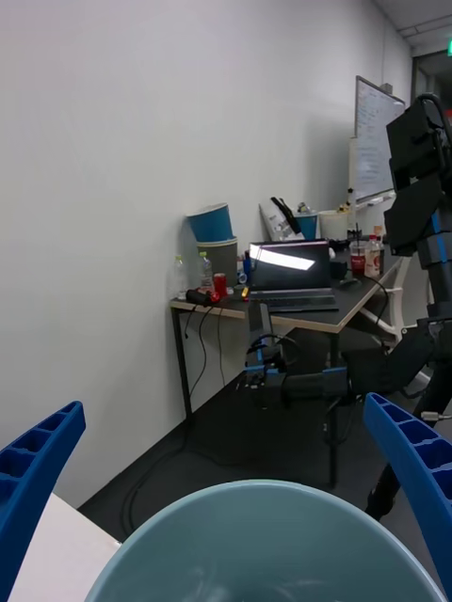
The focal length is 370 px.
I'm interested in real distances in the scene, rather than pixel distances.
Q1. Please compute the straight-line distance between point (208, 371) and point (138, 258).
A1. My estimate is 798 millimetres.

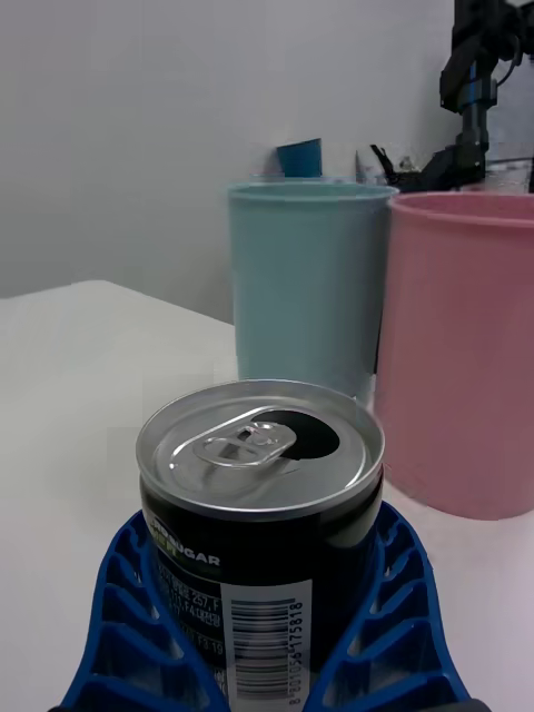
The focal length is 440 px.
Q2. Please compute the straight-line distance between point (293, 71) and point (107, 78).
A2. My estimate is 901 millimetres.

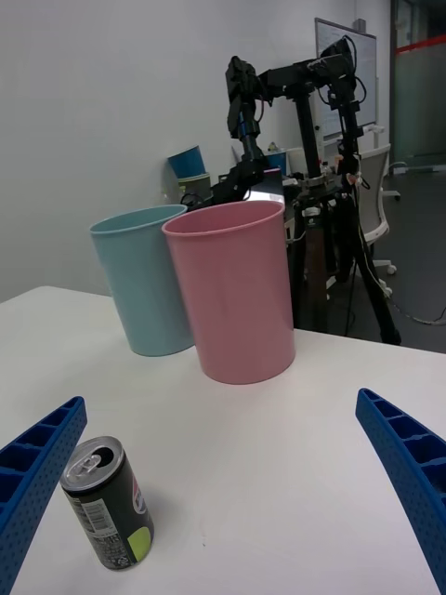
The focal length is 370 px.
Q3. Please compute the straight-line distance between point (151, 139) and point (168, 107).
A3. My estimate is 249 millimetres.

